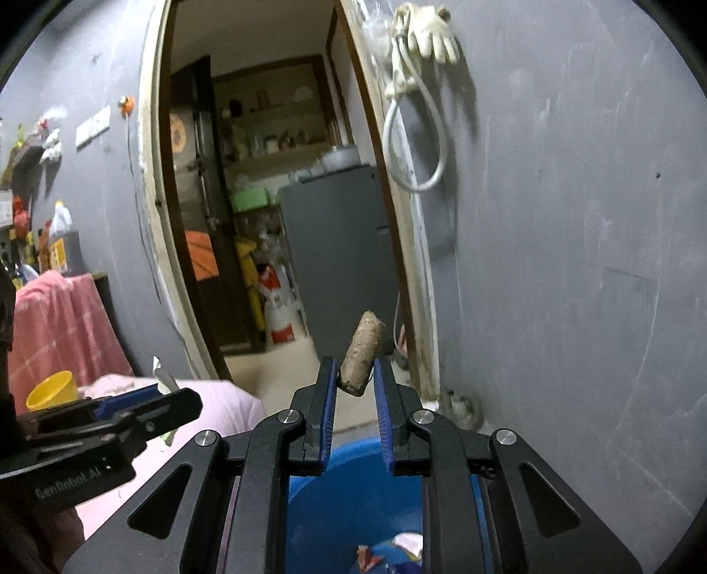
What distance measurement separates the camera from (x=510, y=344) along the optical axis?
0.578 meters

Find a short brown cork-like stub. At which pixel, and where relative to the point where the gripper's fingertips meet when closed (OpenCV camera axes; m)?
(363,358), offset (0.005, -0.008, -0.008)

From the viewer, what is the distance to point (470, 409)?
0.765 metres

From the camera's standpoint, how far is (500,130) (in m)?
0.416

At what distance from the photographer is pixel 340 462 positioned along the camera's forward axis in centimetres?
30.3

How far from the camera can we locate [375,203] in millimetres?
1080

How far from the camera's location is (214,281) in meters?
1.445

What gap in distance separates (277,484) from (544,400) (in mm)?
639

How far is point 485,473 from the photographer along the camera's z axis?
0.199 ft

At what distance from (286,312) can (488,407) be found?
1.260 m

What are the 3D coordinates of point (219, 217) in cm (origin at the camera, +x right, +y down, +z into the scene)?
(-75.1, -44.7, 139.4)

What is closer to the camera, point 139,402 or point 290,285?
point 139,402

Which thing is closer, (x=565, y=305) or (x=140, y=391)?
(x=140, y=391)

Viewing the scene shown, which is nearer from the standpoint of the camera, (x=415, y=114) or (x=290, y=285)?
(x=415, y=114)

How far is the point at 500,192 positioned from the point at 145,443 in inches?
25.49

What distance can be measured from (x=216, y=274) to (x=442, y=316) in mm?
1235

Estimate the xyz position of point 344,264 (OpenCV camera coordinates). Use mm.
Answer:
(-23, -121, 1101)

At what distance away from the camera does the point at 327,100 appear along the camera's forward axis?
161.8 cm

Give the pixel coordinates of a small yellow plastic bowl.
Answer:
(51,389)
